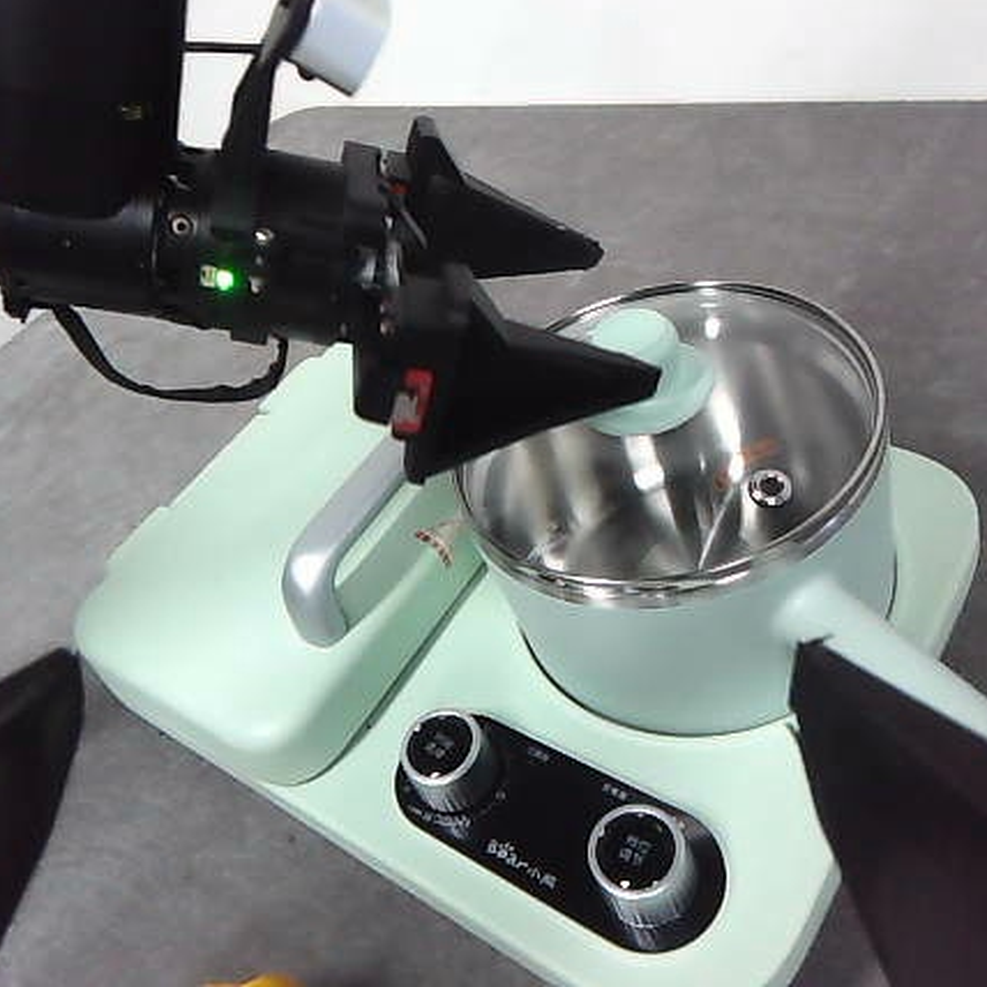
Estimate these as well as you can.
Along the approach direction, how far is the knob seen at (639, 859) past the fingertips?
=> 16.4 centimeters
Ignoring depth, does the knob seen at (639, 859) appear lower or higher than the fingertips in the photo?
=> lower
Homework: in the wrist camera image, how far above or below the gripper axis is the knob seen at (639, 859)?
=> down 18.3 centimeters
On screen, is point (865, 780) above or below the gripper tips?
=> below
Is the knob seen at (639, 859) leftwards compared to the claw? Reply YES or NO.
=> NO
